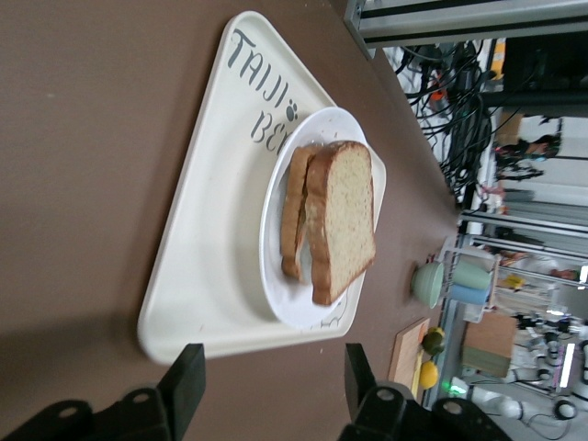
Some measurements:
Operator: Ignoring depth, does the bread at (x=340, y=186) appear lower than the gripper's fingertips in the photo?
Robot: no
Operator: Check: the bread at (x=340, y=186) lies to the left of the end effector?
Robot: no
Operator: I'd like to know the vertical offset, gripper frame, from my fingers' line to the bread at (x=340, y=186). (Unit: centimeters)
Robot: up 8.3
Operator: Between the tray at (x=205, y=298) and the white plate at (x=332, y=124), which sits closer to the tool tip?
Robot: tray
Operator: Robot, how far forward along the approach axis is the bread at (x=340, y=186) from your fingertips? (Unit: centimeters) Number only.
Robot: 17.5
